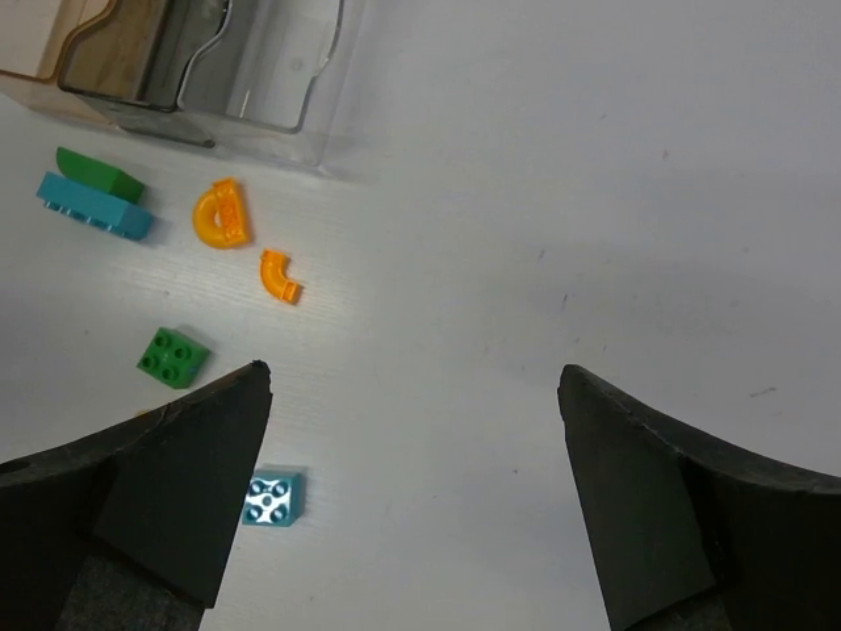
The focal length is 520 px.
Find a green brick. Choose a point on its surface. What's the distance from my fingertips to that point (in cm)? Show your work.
Where the fingertips would meet: at (412, 377), depth ≈ 14.9 cm
Green brick: at (174, 358), depth ≈ 34.6 cm
Ahead = object depth - fingertip depth = 34.6 - 14.9 = 19.7 cm
Right of the fingertips ≈ -16.8 cm
Down from the fingertips ≈ 1.2 cm
Straight-line distance = sqrt(ahead^2 + right^2 + down^2) = sqrt(19.7^2 + (-16.8)^2 + 1.2^2) = 25.9 cm
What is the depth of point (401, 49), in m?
0.392
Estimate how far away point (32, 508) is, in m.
0.062
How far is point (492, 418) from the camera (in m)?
0.357
